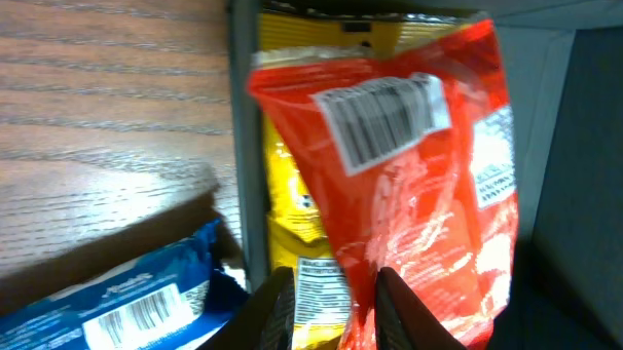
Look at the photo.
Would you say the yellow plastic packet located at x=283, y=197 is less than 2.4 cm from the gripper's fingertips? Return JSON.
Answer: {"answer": false}
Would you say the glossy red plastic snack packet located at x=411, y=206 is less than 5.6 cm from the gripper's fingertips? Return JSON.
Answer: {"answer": true}
